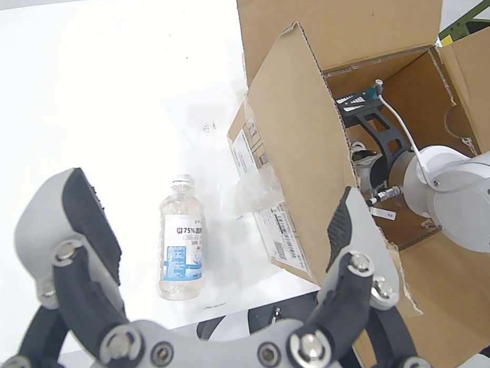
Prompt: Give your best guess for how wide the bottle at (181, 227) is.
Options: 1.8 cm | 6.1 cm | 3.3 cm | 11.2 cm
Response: 6.1 cm

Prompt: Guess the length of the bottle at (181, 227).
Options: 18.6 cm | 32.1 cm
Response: 18.6 cm

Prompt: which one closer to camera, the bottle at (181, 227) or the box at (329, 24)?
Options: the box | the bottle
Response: the box

